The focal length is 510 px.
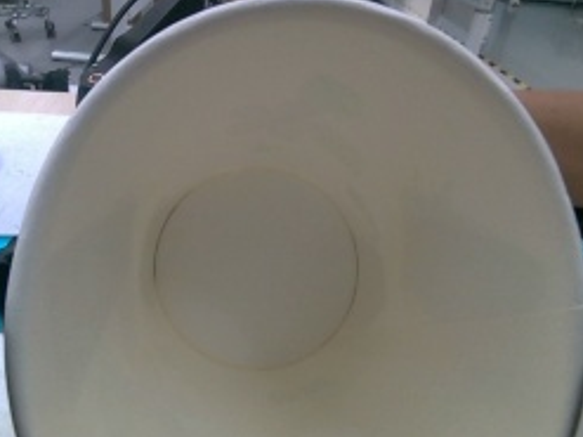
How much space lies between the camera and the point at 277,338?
111mm

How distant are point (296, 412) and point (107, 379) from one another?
0.036 metres

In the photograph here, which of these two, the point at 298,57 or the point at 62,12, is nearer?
the point at 298,57

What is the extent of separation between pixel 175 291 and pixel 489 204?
0.061m

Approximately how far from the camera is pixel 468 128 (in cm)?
7.9

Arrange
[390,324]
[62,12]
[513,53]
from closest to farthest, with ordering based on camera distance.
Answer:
[390,324] < [62,12] < [513,53]

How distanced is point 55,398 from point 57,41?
318.5 centimetres

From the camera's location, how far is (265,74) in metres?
0.080

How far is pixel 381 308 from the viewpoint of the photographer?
0.333ft

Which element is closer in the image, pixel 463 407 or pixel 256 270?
pixel 463 407

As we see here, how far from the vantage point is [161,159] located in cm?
8.4

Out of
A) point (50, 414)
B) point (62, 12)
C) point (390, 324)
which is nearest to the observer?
point (50, 414)

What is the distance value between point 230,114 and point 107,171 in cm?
2.3

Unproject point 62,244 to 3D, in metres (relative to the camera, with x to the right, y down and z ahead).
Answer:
(-0.032, 0.004, 0.069)

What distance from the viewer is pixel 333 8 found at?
0.071 meters

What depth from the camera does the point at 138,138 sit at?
0.076 metres

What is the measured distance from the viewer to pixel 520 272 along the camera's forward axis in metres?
0.080

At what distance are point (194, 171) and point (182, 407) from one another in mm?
42

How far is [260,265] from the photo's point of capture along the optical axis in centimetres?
10.8

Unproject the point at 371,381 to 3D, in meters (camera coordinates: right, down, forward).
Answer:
(0.014, 0.029, 0.096)

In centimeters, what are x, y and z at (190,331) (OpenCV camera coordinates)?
(-2.2, 2.4, 10.7)

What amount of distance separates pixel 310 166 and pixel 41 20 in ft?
11.835
